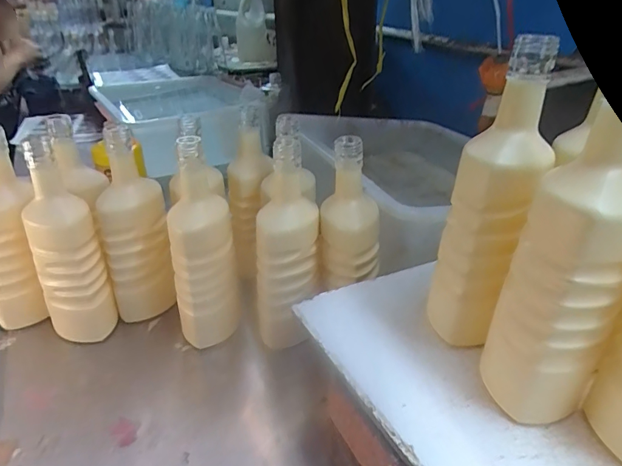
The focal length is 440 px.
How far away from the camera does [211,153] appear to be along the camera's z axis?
117.1cm

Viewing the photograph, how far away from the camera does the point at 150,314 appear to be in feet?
1.960

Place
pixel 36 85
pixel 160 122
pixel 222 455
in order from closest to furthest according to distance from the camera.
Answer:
1. pixel 222 455
2. pixel 160 122
3. pixel 36 85

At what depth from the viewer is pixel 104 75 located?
1.039m

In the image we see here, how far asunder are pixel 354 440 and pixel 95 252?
36.7cm

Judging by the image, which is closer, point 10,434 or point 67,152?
point 10,434

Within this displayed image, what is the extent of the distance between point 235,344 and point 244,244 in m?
0.141

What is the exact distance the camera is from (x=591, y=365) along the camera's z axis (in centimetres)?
32.0

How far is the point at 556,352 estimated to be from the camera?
0.295m

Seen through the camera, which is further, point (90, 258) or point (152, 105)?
point (152, 105)

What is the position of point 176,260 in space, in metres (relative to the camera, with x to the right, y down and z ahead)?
(-0.150, 0.031, 0.493)

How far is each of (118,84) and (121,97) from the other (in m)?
0.066

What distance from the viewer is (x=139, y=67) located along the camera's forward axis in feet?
3.271

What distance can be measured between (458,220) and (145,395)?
386mm

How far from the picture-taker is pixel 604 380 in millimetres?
316

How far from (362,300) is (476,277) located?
0.471 feet

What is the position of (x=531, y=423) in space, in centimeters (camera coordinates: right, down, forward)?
(16.3, 14.1, 32.7)

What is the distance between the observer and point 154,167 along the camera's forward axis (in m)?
0.953

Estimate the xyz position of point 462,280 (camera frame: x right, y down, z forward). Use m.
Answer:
(0.127, 0.040, 0.372)

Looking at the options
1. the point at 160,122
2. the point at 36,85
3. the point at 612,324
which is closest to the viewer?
the point at 612,324

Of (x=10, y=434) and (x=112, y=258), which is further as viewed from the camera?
(x=112, y=258)

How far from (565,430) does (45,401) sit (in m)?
0.500

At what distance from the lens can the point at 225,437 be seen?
449 mm
